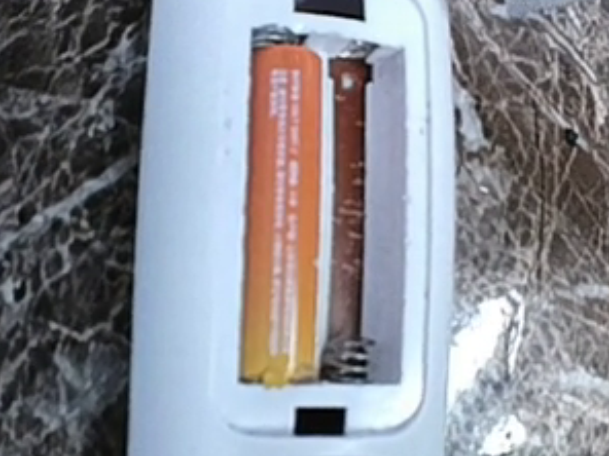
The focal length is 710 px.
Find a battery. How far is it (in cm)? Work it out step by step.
Position in the image: (284, 173)
Opposite edges: (279, 385), (287, 34)
Size in pixels = sqrt((287 - 279)^2 + (385 - 34)^2) = 351 px
Real size ≈ 4.5 cm
Depth = focal length * real size / size in pixels = 710 * 4.5 / 351 = 9.1 cm
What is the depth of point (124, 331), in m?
0.102
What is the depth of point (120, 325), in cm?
10.2
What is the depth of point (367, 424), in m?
0.087
